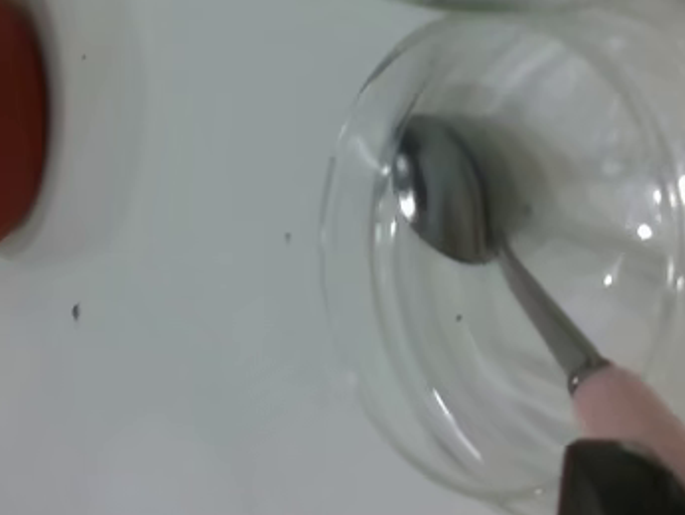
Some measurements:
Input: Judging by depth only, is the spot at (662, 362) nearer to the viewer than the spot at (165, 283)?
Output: yes
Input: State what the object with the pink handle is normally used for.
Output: Stirring or scooping food
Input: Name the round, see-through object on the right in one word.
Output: Bowl
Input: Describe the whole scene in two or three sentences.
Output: A clear glass bowl sits on a white surface with a metal spoon with a pink handle resting in it. Part of a red object shows at the left edge, and a few small dark specks are scattered around. A dark object, probably part of the gripper, is visible at the bottom right.
